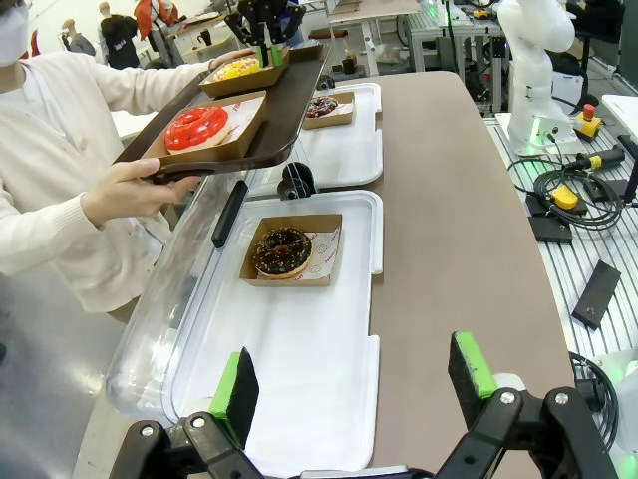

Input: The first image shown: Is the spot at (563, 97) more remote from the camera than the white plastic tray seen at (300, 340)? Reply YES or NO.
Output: YES
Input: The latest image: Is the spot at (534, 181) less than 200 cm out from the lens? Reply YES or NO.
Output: YES
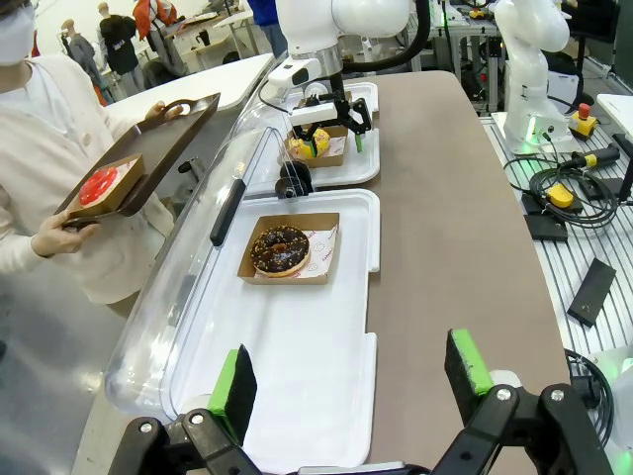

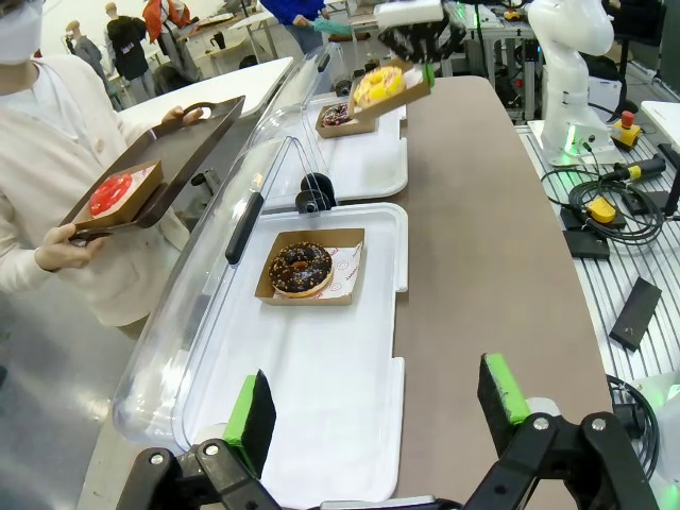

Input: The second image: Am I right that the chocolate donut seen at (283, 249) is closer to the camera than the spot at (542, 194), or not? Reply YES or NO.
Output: YES
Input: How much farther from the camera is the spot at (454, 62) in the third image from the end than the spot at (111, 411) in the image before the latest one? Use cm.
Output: 218.6 cm
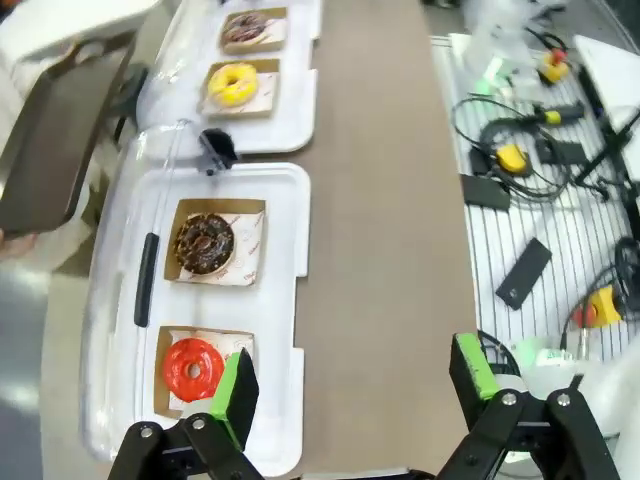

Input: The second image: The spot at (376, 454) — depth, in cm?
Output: 34.3 cm
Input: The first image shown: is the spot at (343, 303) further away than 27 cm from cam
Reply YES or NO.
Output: YES
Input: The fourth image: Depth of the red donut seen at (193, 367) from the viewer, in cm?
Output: 46.2 cm
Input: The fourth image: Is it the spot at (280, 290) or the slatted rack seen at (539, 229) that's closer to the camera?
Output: the spot at (280, 290)
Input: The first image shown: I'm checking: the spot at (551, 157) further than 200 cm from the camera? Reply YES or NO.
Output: NO
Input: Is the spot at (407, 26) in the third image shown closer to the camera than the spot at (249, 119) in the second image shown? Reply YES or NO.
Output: YES
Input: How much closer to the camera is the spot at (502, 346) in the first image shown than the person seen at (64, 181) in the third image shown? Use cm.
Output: 17.0 cm
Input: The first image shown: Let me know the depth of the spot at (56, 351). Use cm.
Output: 169.8 cm
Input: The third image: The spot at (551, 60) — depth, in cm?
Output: 73.7 cm
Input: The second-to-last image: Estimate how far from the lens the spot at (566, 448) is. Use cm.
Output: 8.1 cm
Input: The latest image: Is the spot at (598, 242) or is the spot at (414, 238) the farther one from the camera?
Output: the spot at (598, 242)
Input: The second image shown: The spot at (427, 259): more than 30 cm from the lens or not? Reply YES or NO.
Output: YES
